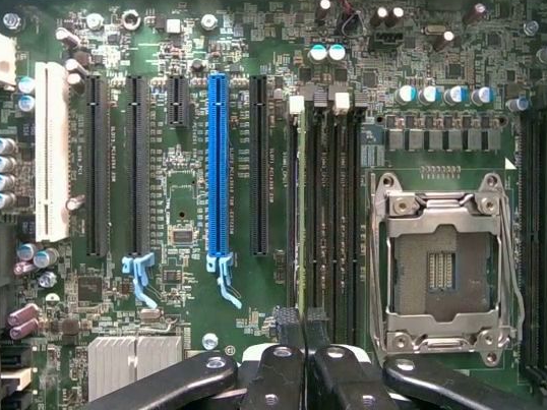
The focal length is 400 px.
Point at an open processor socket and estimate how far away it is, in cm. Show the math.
Location: (443, 269)
Endpoints: (446, 351), (447, 191)
Span in pixels = sqrt((447 - 446)^2 + (351 - 191)^2) = 160 px
Physical span: about 8.5 cm
Depth = focal length * physical span / span in pixels = 400 * 8.5 / 160 = 21.2 cm
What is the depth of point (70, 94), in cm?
20.6
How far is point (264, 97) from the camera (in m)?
0.204
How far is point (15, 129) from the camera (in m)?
0.205
